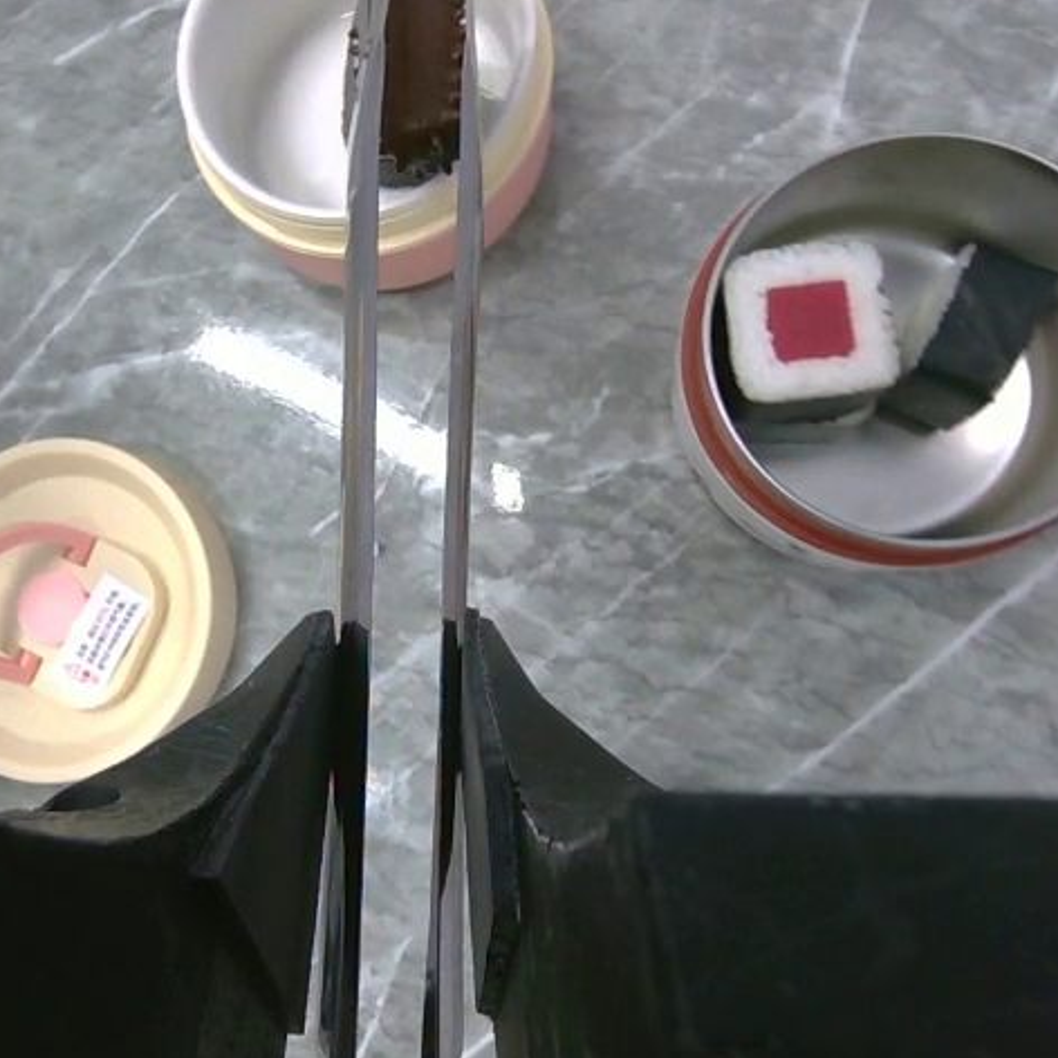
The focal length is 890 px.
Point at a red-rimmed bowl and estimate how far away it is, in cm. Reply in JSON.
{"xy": [877, 496], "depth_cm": 26.7}
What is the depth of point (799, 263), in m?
0.230
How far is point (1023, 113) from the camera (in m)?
0.278
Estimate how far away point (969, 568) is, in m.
0.266
